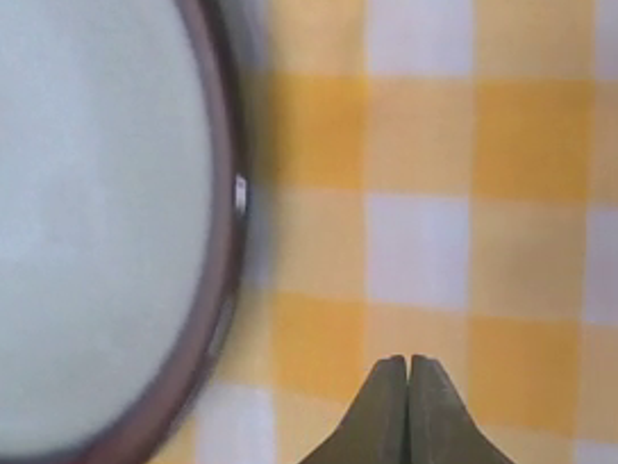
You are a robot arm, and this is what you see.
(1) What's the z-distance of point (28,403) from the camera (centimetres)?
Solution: around 26.8 centimetres
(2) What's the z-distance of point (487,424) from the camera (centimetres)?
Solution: around 20.4 centimetres
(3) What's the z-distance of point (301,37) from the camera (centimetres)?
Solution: around 21.3 centimetres
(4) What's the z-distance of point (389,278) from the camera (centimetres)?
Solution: around 21.2 centimetres
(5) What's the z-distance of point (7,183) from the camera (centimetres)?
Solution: around 26.0 centimetres
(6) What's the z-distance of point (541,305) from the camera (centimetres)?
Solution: around 19.6 centimetres
